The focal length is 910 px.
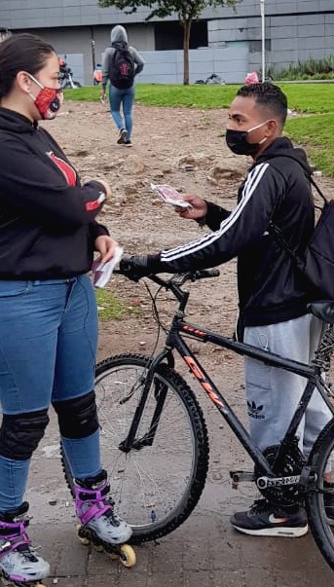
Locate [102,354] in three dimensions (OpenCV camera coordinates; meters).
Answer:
(-0.45, 0.43, 6.46)

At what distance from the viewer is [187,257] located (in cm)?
361

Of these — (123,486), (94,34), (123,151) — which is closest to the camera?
(123,486)

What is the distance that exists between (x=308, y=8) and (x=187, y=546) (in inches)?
1623

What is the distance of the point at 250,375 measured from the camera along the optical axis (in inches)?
151

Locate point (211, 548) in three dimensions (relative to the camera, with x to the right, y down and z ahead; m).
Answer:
(0.19, 1.08, 3.89)

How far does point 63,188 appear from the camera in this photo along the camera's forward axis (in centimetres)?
326

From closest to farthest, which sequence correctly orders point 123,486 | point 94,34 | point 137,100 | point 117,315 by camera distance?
point 123,486
point 117,315
point 137,100
point 94,34

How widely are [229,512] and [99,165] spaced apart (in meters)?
9.08

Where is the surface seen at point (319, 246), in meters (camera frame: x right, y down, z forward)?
(0.60, -0.18, 3.55)

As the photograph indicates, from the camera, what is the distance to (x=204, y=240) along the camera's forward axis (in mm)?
3579

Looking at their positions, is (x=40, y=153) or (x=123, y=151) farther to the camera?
(x=123, y=151)

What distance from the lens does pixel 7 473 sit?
3535 millimetres

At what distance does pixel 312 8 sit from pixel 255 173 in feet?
134

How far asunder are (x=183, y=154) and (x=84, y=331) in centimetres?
1014

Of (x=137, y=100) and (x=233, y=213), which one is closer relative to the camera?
(x=233, y=213)

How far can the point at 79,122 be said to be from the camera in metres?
17.8

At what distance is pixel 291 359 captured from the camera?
3697 mm

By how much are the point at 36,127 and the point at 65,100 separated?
19.7 m

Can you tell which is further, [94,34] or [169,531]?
[94,34]

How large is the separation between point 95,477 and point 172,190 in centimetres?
124

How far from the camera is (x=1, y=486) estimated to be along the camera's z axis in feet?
11.7

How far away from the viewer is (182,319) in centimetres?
395
